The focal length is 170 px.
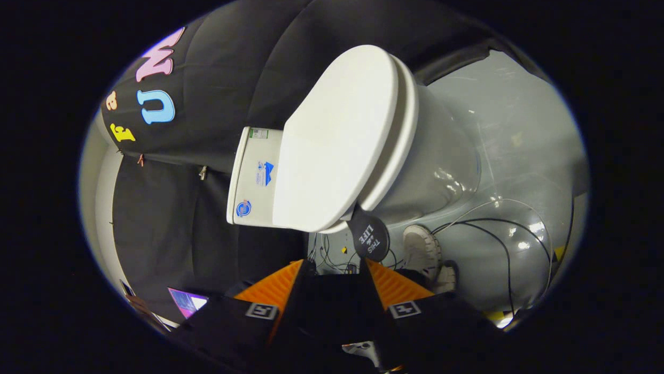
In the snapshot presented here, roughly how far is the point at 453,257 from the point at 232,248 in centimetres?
143.5

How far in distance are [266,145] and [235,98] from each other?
0.300 metres

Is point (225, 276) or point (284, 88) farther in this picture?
point (225, 276)

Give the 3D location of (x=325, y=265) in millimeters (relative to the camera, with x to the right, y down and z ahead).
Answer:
(-54, 662, 1171)

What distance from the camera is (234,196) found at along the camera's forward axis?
0.493 meters

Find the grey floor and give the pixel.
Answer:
[514,132]

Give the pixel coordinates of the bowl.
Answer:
[444, 159]

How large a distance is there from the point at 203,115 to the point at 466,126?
1017 millimetres

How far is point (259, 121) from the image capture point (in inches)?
28.19

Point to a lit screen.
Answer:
(188, 300)

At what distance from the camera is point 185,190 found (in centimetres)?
108.2

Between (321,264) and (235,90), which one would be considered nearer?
(235,90)

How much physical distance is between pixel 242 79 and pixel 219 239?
1281 millimetres

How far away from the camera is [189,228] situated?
1022 mm

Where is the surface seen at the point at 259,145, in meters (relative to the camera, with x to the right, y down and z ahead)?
(-0.253, -0.168, 0.561)

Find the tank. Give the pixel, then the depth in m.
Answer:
[255,175], 0.532 m

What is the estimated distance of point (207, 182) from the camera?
1.207m

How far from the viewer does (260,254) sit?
1263 millimetres

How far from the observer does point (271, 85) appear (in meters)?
0.521

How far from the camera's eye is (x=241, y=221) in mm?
482

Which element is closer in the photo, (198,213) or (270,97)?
(270,97)

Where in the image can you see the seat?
(400,137)
